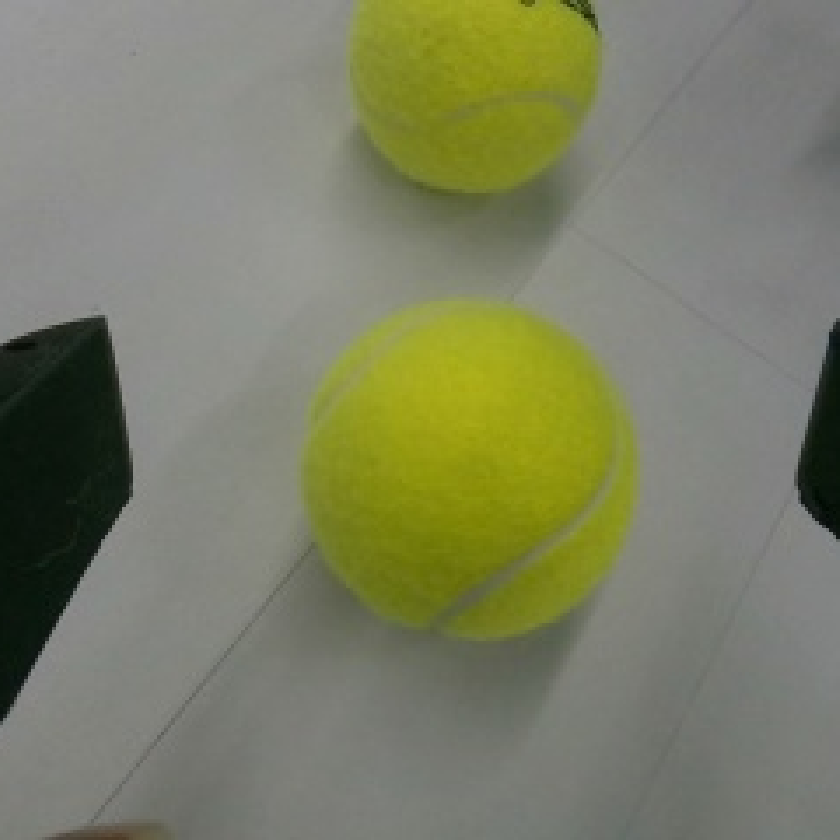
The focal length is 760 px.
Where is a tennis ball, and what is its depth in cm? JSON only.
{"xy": [470, 467], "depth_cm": 12.4}
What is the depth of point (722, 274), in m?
0.23
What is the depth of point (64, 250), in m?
0.20
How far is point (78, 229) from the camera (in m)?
0.20
